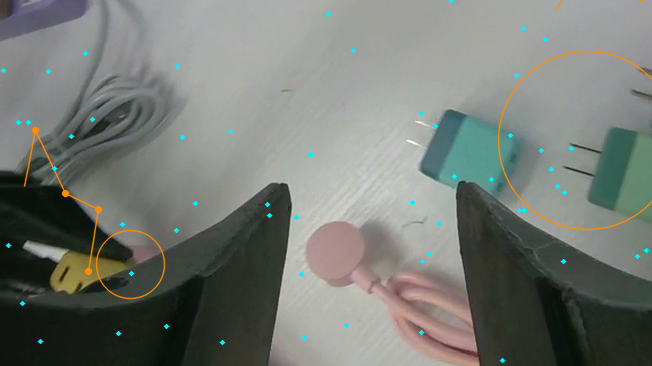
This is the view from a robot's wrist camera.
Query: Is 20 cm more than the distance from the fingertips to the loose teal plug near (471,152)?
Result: yes
